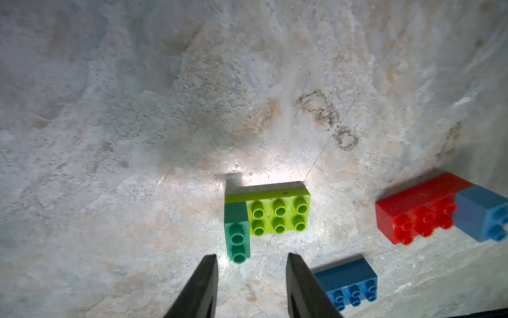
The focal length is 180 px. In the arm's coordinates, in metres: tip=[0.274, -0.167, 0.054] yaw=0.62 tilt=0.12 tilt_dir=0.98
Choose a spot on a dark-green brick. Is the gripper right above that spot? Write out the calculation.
Dark-green brick: at (236, 236)
Spot straight below the gripper: (248, 236)
Gap right in the image ≈ -0.006 m
Gap up in the image ≈ 0.000 m
Image right, in the arm's axes = (cos(yaw), sin(yaw)) = (cos(0.62), sin(0.62)) = (0.814, 0.581)
Image up, in the arm's axes = (-sin(yaw), cos(yaw)) = (-0.581, 0.814)
Move = gap right · image right + gap up · image up = -0.006 · (0.814, 0.581) + 0.000 · (-0.581, 0.814) = (-0.005, -0.003) m
Goal = tip + move = (0.274, -0.167) + (-0.005, -0.003) = (0.269, -0.170) m
Distance to move = √((-0.005)² + (-0.003)²) = 0.006 m
Lined up (within 0.02 m)? 0.006 < 0.02, so yes
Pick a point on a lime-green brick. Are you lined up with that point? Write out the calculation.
Lime-green brick: at (279, 217)
Spot straight below the gripper: (248, 236)
Gap right in the image ≈ 0.025 m
Gap up in the image ≈ -0.006 m (as if seen from straight overhead; perspective puts the point's pixel above the landing spot)
Image right, in the arm's axes = (cos(yaw), sin(yaw)) = (cos(0.62), sin(0.62)) = (0.814, 0.581)
Image up, in the arm's axes = (-sin(yaw), cos(yaw)) = (-0.581, 0.814)
Move = gap right · image right + gap up · image up = 0.025 · (0.814, 0.581) + (-0.006) · (-0.581, 0.814) = (0.024, 0.010) m
Goal = tip + move = (0.274, -0.167) + (0.024, 0.010) = (0.298, -0.157) m
Distance to move = √(0.024² + 0.010²) = 0.026 m
Lined up (within 0.02 m)? 0.026 ≥ 0.02, so no
